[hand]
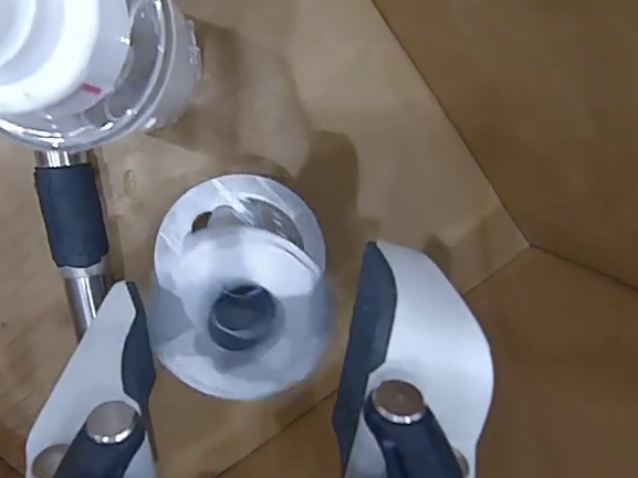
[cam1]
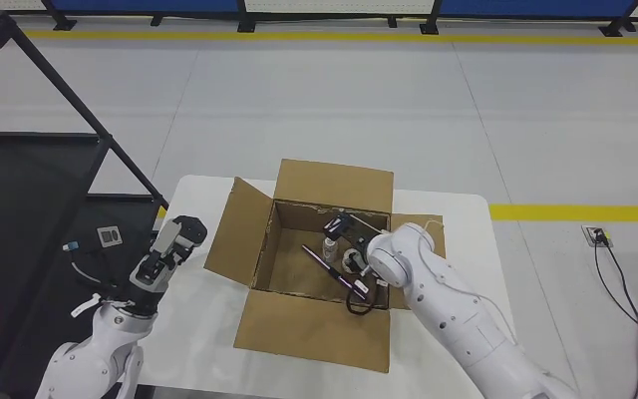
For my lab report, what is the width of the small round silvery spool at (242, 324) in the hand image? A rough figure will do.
5 centimeters

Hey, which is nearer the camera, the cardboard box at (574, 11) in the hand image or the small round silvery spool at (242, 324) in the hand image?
the cardboard box

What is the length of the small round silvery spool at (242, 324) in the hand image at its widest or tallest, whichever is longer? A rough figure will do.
6 centimeters

